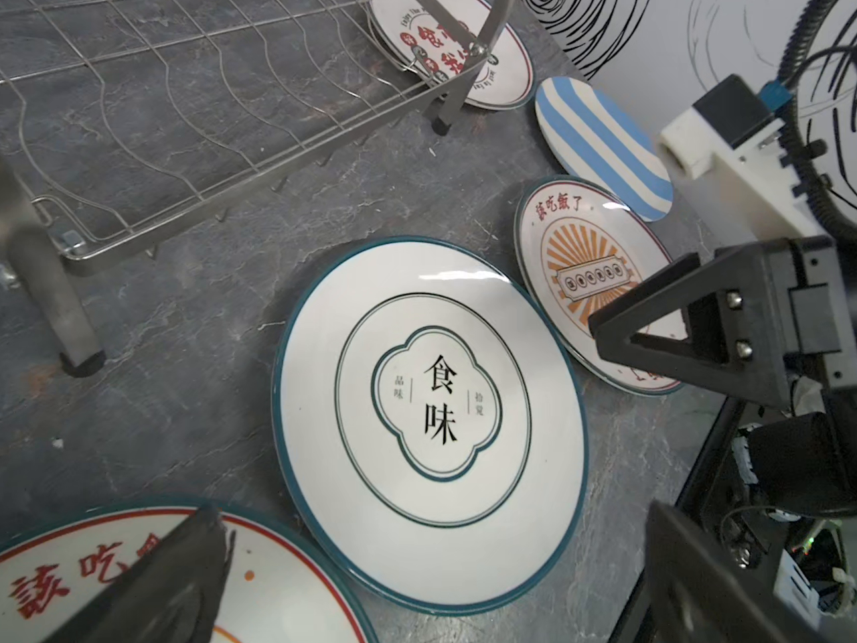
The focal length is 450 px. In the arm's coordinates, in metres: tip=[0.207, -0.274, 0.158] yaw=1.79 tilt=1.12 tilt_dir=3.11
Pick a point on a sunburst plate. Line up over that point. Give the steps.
Sunburst plate: pixel (7, 596)
Where the gripper would land: (292, 562)
Gap right in the picture ≈ -0.093 m
Gap up in the picture ≈ -0.010 m
Picture right, in the arm's axes = (cos(yaw), sin(yaw)) = (cos(1.79), sin(1.79)) = (-0.217, 0.976)
Picture up, in the arm's axes = (-sin(yaw), cos(yaw)) = (-0.976, -0.217)
Move = gap right × picture right + gap up × picture up = -0.093 × (-0.217, 0.976) + (-0.010) × (-0.976, -0.217) = (0.030, -0.089) m
Target = tip + move = (0.207, -0.274) + (0.030, -0.089) = (0.237, -0.363) m
Distance to move = √(0.030² + (-0.089)²) = 0.094 m
Lined up before the move (within 0.02 m)? 0.094 ≥ 0.02, so no
